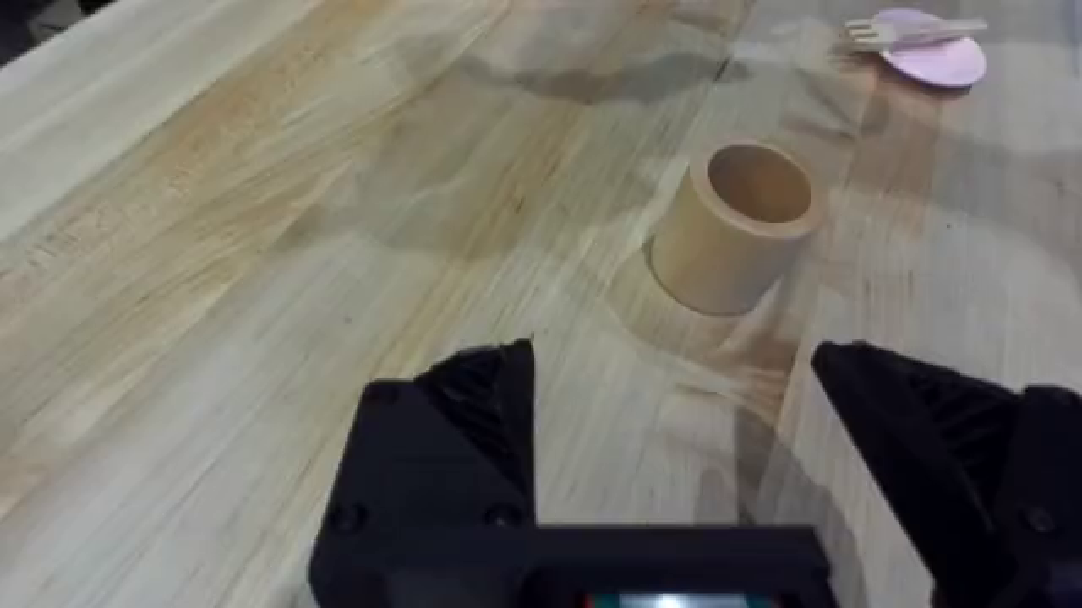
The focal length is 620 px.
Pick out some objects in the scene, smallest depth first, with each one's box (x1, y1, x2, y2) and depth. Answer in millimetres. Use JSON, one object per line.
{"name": "tan cylindrical cup", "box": [649, 144, 825, 314], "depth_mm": 241}
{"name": "beige plastic fork", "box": [845, 19, 987, 52], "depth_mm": 397}
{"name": "pink plate", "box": [874, 8, 987, 88], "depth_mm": 411}

